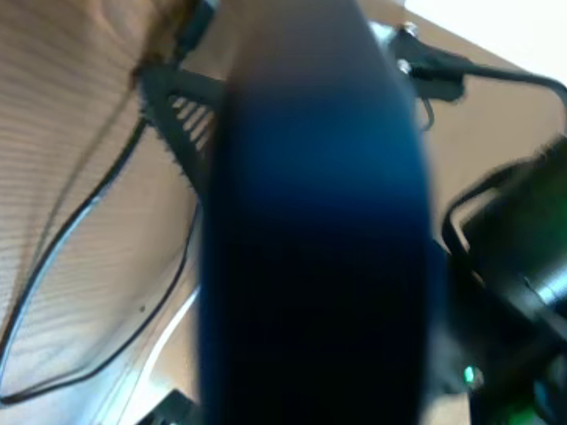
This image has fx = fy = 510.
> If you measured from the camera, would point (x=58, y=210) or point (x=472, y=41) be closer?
Point (x=58, y=210).
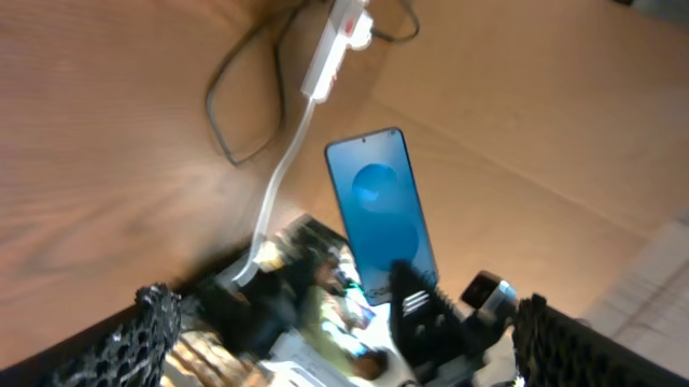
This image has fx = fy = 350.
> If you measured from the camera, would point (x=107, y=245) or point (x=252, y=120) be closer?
Point (x=107, y=245).
